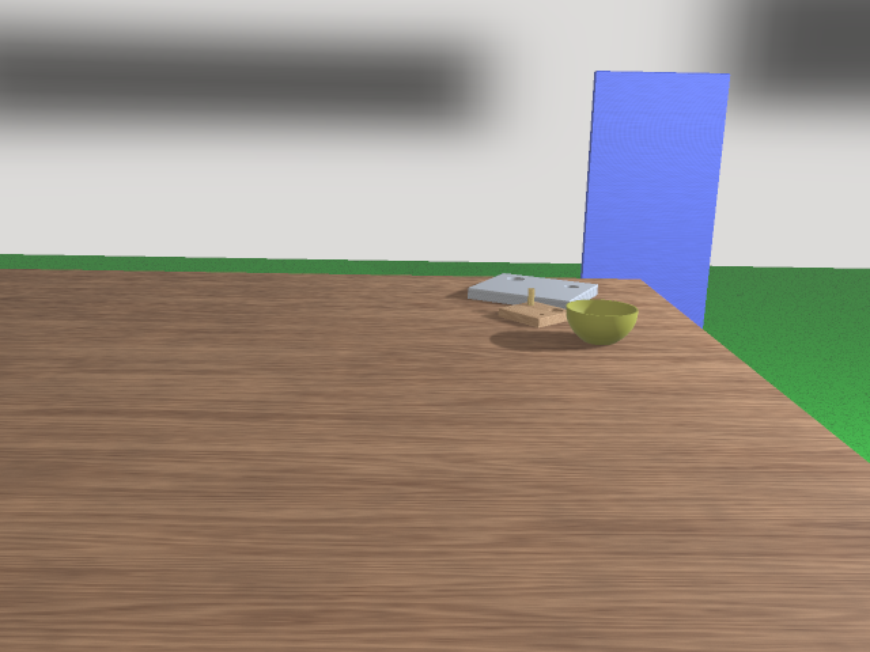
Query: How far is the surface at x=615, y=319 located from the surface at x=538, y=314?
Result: About 15.3 cm
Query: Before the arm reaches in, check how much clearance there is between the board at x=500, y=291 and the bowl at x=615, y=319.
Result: About 10.6 cm
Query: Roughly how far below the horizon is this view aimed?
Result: About 15 deg
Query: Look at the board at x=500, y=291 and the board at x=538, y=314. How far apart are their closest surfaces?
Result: About 1.1 cm
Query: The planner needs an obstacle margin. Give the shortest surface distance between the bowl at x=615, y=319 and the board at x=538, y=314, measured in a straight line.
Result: About 5.0 cm
